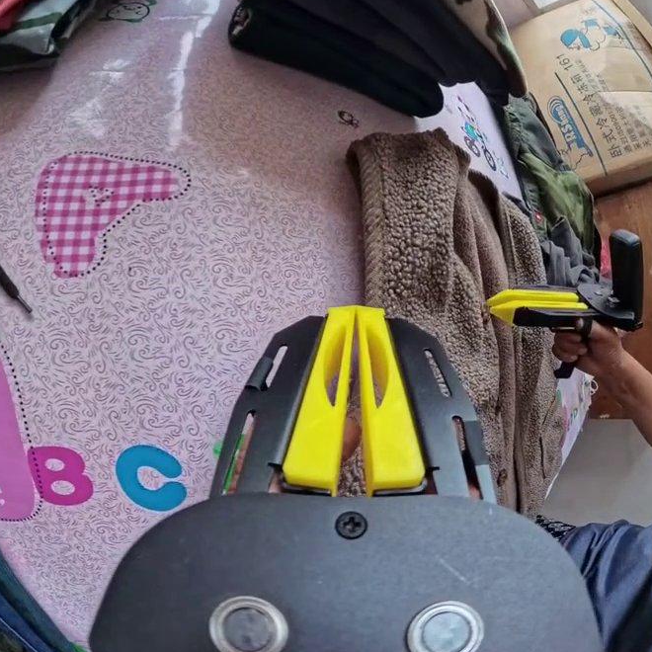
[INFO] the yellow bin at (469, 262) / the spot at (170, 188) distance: not in view
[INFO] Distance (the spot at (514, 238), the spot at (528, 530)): 21.8 inches
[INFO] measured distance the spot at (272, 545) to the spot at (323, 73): 17.0 inches
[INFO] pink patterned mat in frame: yes
